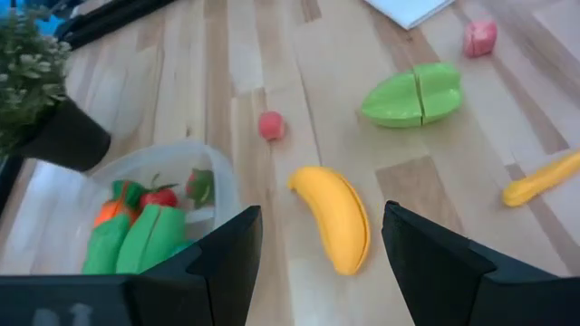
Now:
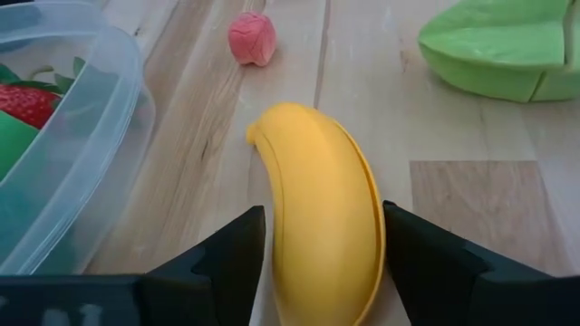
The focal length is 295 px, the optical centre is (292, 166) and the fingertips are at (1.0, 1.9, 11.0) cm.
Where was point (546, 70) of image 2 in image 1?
[419, 116]
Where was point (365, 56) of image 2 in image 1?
[336, 118]
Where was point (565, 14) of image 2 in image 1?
[416, 90]
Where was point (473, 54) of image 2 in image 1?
[388, 115]
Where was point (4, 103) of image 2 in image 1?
[159, 201]
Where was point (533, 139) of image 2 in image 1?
[427, 144]
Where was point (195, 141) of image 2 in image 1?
[259, 192]
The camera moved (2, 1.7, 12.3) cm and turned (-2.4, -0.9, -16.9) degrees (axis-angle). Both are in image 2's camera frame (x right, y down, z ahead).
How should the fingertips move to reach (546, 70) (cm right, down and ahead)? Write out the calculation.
Same point in image 1: (419, 116)
Lens distortion: small
Without the rotation = (419, 116) rotated by (2.4, 0.9, 16.9) degrees = (436, 143)
Shift in x = 436 − 546 = -110 px
Pixels from centre = 436 − 292 = 144 px
Depth = (focal length × move right − pixels from centre × move ahead) / shift = (295 × 2 − 144 × 12.3) / (-110) = (590 − 1771.2) / (-110) = -1181.2 / (-110) = 10.7 cm
Right of the camera ≈ 9.4 cm
Down from the camera ≈ -3.5 cm
From the fingertips = (right, down, depth) − fingertips = (9.4, -3.5, 10.7) − (1.0, 1.9, 11.0) = (8.4, -5.4, -0.3) cm
Between the fingers? no
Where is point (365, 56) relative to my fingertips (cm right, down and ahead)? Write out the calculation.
Same point in image 1: (336, 118)
Lens distortion: small
Without the rotation = (336, 118) rotated by (2.4, 0.9, 16.9) degrees = (355, 121)
Shift in y = 121 − 56 = 65 px
Pixels from centre = 121 − 166 = -45 px
Depth = (focal length × move down − pixels from centre × move ahead) / shift = (295 × 1.7 − (-45) × 12.3) / 65 = (501.5 − (-553.5)) / 65 = 1055 / 65 = 16.2 cm
Right of the camera = (x − centre x) × depth / focal length = (365 − 292) × 16.2 / 295 = 4.0 cm
Down from the camera = (y − centre y) × depth / focal length = (56 − 166) × 16.2 / 295 = -6.0 cm
From the fingertips = (right, down, depth) − fingertips = (4.0, -6.0, 16.2) − (1.0, 1.9, 11.0) = (3.0, -7.9, 5.2) cm
Between the fingers? no
